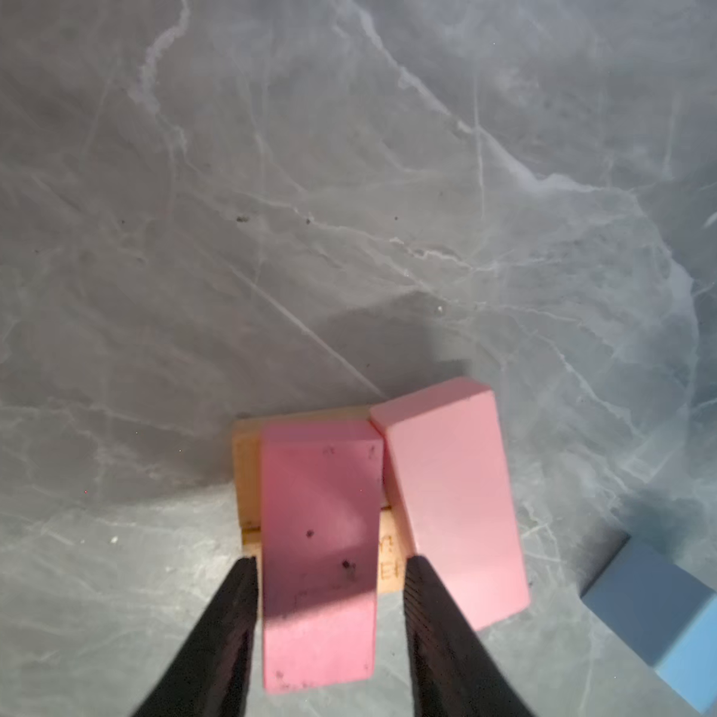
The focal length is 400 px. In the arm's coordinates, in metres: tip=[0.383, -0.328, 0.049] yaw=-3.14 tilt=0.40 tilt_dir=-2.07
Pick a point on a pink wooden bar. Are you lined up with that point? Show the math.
Pink wooden bar: at (318, 533)
Where the gripper would land: (326, 576)
Offset right in the picture ~ -0.002 m
Offset up in the picture ~ 0.010 m
Picture right, in the arm's axes = (cos(yaw), sin(yaw)) = (cos(-3.14), sin(-3.14)) = (-1.000, -0.002)
Picture up, in the arm's axes = (-sin(yaw), cos(yaw)) = (0.002, -1.000)
Move = offset right * picture right + offset up * picture up = -0.002 * (-1.000, -0.002) + 0.010 * (0.002, -1.000) = (0.002, -0.010) m
New position = tip + move = (0.383, -0.328) + (0.002, -0.010) = (0.385, -0.338) m
Distance to move = sqrt(0.002**2 + (-0.010)**2) = 0.010 m
Lined up (within 0.02 m)? 0.010 < 0.02, so yes
